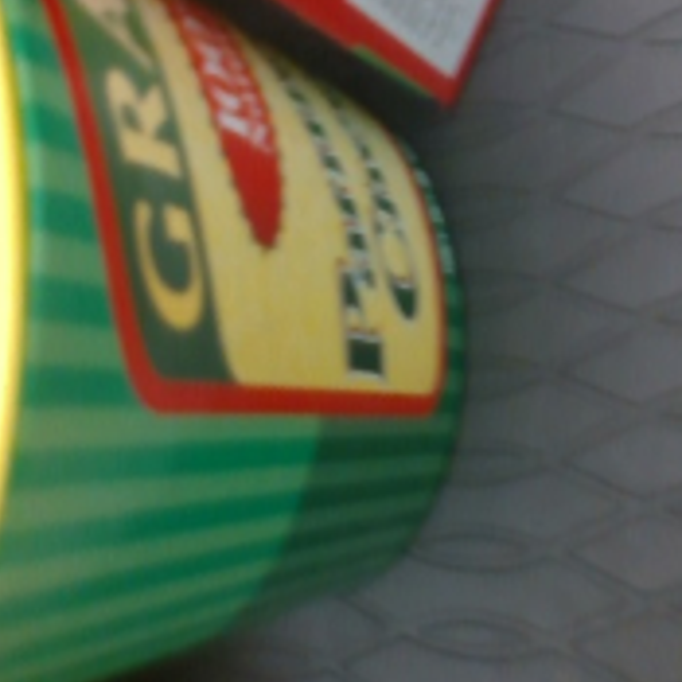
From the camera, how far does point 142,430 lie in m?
0.10

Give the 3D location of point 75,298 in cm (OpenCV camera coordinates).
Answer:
(-2.6, -0.3, 9.4)

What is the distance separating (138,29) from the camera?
0.11 meters

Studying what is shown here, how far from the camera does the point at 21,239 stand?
9.0cm

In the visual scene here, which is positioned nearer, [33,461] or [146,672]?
[33,461]

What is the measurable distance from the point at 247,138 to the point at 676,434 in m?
0.07

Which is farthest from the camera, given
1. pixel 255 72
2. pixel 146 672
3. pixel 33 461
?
pixel 146 672

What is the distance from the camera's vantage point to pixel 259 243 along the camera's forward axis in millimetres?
118

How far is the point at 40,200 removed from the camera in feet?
0.30

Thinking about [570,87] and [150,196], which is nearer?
[150,196]

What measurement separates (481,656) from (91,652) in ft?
0.24

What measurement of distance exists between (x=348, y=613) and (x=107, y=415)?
3.34 inches

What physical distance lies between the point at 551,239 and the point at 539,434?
2.2cm

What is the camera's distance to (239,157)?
118 mm

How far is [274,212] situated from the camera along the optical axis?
0.400 ft

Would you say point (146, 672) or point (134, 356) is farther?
point (146, 672)

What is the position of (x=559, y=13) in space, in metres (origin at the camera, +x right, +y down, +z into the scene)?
(0.037, -0.037, 0.160)

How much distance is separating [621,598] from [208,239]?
8.0cm

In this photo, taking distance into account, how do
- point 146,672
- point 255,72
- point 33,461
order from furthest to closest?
point 146,672, point 255,72, point 33,461

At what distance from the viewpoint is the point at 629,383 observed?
0.499 feet

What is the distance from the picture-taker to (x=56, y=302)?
9.2 cm

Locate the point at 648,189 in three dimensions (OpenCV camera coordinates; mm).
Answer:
(49, -16, 152)

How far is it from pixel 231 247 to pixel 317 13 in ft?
0.12
